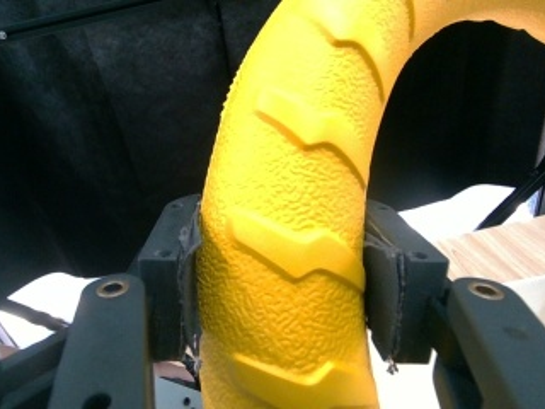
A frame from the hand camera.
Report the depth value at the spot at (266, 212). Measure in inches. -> approximately 3.1in
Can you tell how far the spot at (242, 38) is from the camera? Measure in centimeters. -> approximately 106.1cm
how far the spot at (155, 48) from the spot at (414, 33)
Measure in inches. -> approximately 41.3in
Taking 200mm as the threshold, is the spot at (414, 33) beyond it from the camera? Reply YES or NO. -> NO
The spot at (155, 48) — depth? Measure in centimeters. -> approximately 100.0cm
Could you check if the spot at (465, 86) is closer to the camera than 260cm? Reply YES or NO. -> YES
